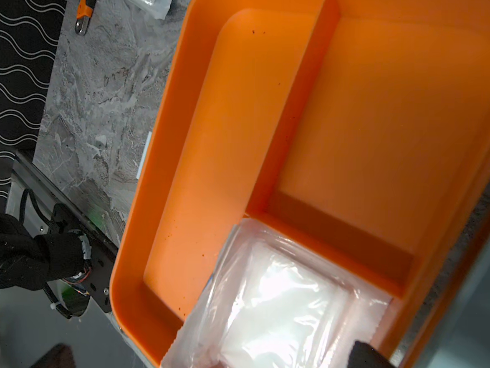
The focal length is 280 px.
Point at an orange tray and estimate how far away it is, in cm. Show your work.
Position in the image: (354, 84)
Edge pixels: (157, 117), (473, 206)
Apparent size = sqrt((473 - 157)^2 + (206 - 117)^2) = 328 px
Actual size: about 16.3 cm
Distance = focal length * actual size / apparent size = 280 * 16.3 / 328 = 13.9 cm
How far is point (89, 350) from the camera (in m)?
0.431
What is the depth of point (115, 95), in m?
0.404
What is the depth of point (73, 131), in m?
0.465
